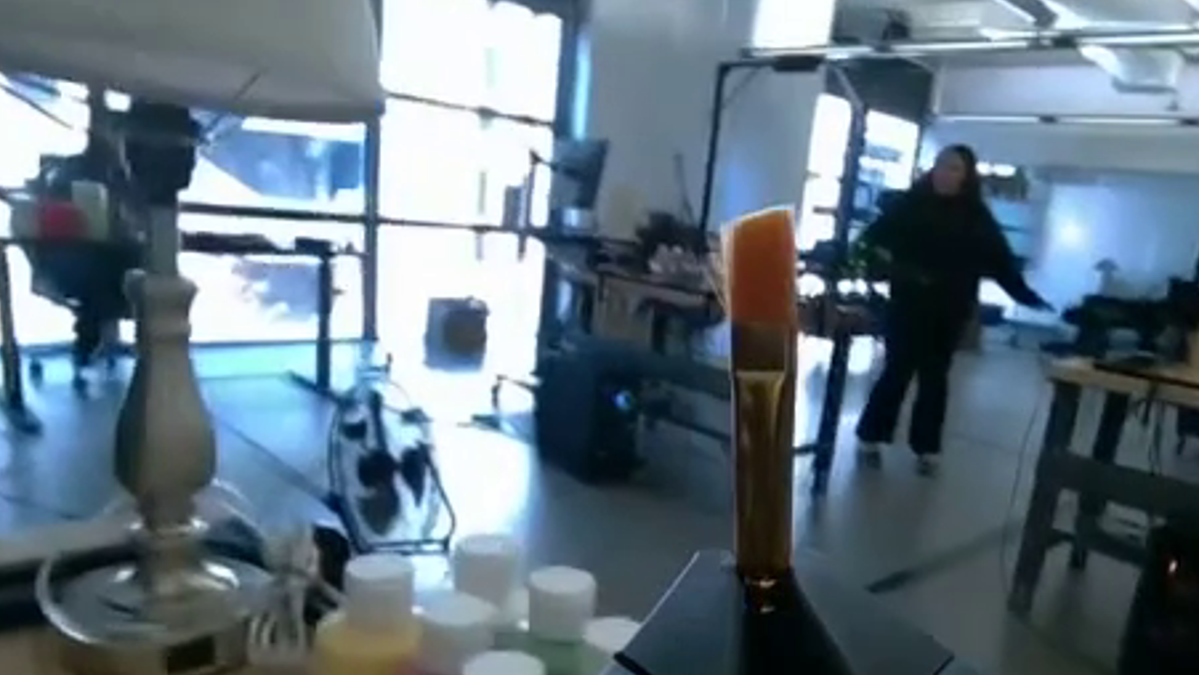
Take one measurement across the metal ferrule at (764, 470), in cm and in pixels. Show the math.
Real size ≈ 2.9 cm
Endpoints: (764, 328), (764, 585)
Size in the image = 585 - 328 = 257 px
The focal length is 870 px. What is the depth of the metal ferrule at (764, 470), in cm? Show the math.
Distance from the camera = focal length · real size / size in the image = 870 · 2.9 / 257 = 9.8 cm
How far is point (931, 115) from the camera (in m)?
5.033
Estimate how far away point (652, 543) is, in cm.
307.2
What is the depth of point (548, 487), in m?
3.519
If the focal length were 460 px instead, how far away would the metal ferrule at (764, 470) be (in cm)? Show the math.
Distance from the camera = focal length · real size / size in the image = 460 · 2.9 / 257 = 5.2 cm
